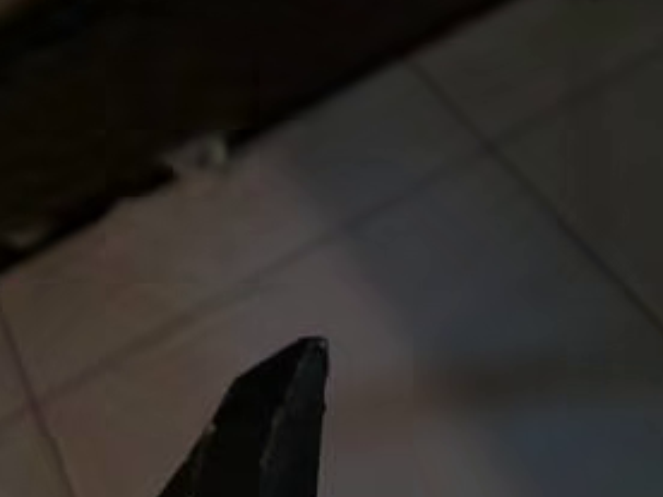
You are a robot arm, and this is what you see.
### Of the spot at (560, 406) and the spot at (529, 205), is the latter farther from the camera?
Yes.

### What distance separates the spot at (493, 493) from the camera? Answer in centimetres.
82.8

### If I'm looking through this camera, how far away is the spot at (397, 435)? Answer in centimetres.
87.4

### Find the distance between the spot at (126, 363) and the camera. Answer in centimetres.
97.5

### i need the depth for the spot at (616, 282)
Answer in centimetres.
91.5

